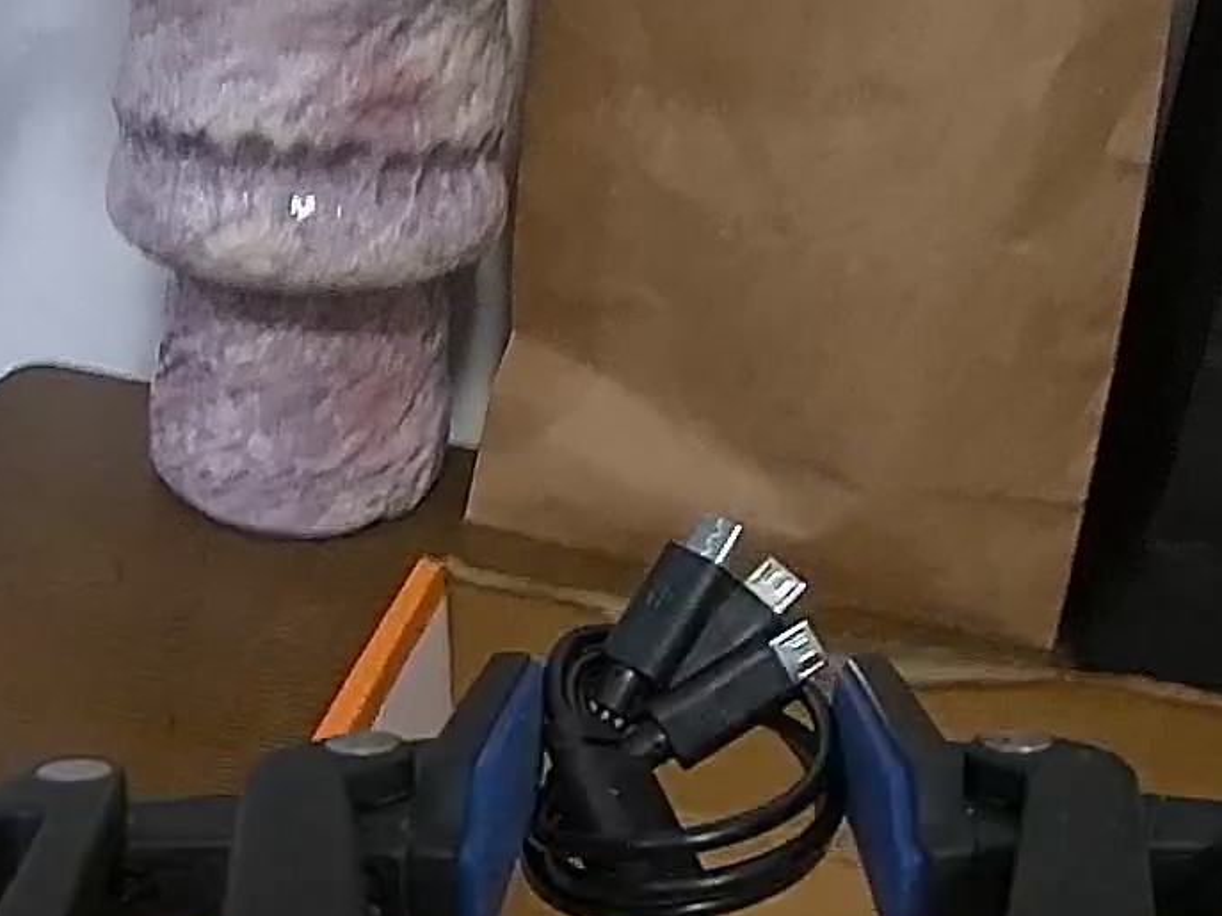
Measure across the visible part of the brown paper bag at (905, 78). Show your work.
Physical size ≈ 20.2 cm
Edges: (534, 20), (1153, 118)
Size in the image = √((1153 - 534)² + (118 - 20)²) = 627 px
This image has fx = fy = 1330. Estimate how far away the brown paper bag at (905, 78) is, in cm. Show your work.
Depth = focal length × physical size / size in the image = 1330 × 20.2 / 627 = 42.8 cm
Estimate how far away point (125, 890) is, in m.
0.086
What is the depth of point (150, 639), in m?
0.369
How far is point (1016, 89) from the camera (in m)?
0.392
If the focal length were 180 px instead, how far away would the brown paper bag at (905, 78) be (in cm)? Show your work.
Depth = focal length × physical size / size in the image = 180 × 20.2 / 627 = 5.8 cm
